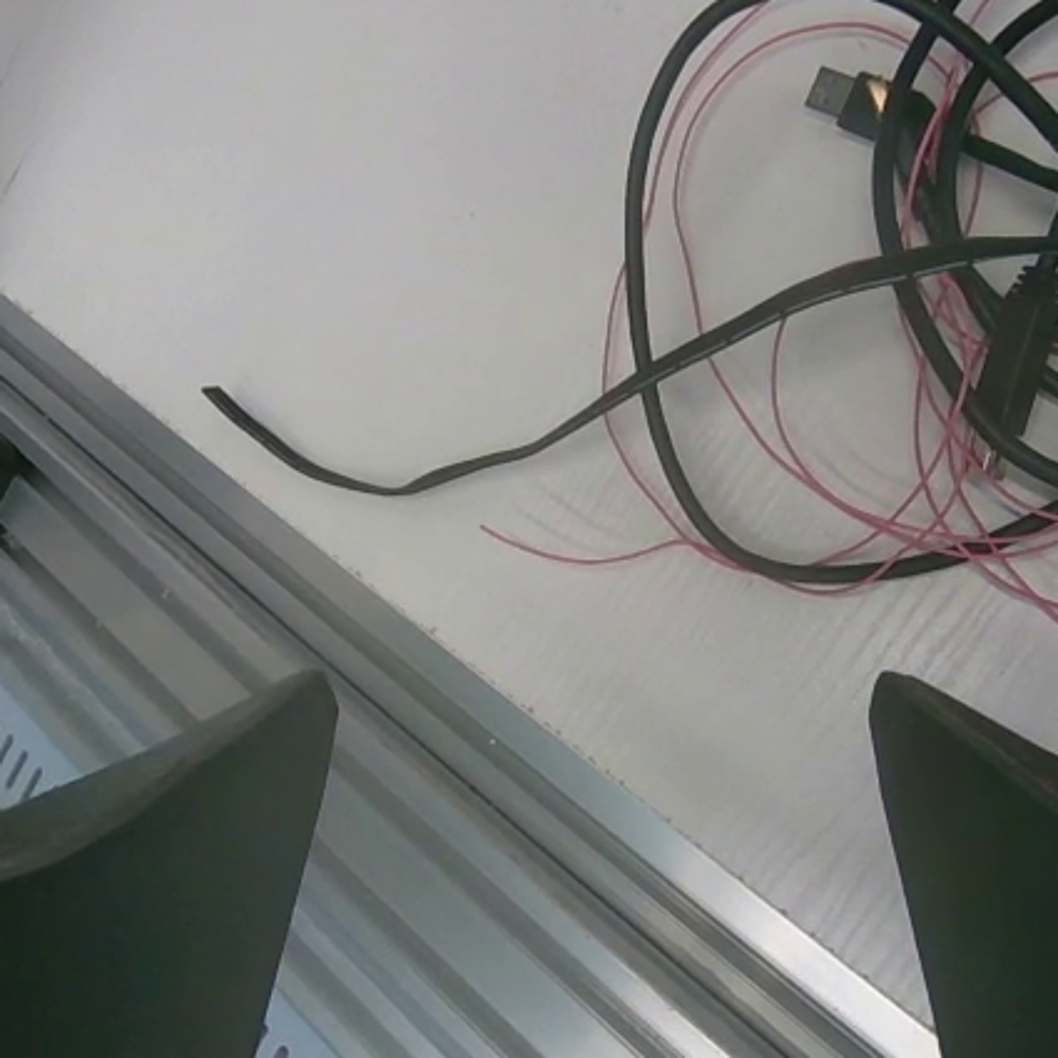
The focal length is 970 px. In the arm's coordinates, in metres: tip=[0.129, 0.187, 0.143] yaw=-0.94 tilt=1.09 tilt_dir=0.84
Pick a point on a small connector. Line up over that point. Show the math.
Small connector: pixel (1034, 304)
Where the gripper would land: (786, 730)
Error right in the image ≈ 0.072 m
Error up in the image ≈ 0.102 m
Image right, in the arm's axes = (cos(yaw), sin(yaw)) = (cos(-0.94), sin(-0.94)) = (0.590, -0.808)
Image up, in the arm's axes = (-sin(yaw), cos(yaw)) = (0.808, 0.590)
Move = error right × image right + error up × image up = 0.072 × (0.590, -0.808) + 0.102 × (0.808, 0.590) = (0.125, 0.002) m
Goal = tip + move = (0.129, 0.187) + (0.125, 0.002) = (0.254, 0.189) m
Length of the move = √(0.125² + 0.002²) = 0.125 m
Lined up to begin with (within 0.02 m)? 0.125 ≥ 0.02, so no
